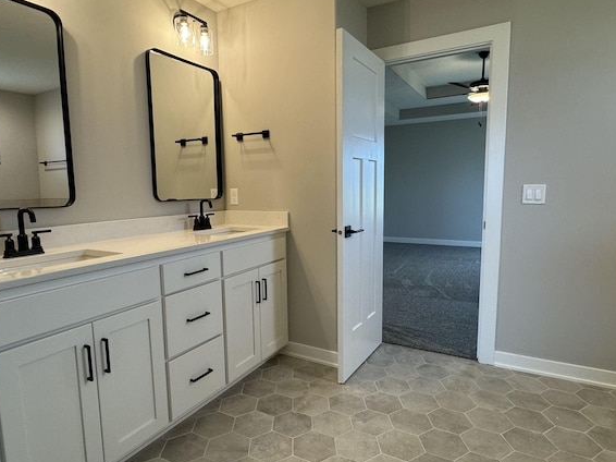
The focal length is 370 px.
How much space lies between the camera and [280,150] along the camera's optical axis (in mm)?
2540

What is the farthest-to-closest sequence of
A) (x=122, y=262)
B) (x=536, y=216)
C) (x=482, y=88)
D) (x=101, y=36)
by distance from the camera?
(x=482, y=88) → (x=536, y=216) → (x=101, y=36) → (x=122, y=262)

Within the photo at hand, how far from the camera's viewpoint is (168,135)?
7.61 feet

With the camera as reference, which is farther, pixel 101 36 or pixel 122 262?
pixel 101 36

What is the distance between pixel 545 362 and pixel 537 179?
3.71 ft

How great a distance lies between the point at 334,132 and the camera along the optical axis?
2349 millimetres

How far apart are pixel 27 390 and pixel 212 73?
2200 millimetres

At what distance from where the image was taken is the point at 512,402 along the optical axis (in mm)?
2070

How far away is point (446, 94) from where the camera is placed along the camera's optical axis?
581 centimetres

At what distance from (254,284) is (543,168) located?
6.12 ft

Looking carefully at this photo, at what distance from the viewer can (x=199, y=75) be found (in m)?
2.53

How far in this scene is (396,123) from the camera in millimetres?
7341

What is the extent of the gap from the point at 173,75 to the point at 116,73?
0.39 metres

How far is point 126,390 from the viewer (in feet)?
4.96

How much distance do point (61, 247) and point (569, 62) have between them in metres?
2.88

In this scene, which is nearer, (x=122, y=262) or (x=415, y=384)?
(x=122, y=262)

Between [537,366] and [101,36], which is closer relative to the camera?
[101,36]

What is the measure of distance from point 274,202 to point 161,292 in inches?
45.1

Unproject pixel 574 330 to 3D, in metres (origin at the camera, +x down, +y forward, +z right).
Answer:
(0.60, 2.28, 1.59)

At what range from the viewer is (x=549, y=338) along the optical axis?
234 centimetres

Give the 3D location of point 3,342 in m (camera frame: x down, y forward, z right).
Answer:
(0.35, 1.13, -0.94)

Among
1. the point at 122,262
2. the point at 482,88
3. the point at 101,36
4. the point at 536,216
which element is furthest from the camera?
the point at 482,88

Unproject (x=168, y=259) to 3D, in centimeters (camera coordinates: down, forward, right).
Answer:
(13, 168, -64)
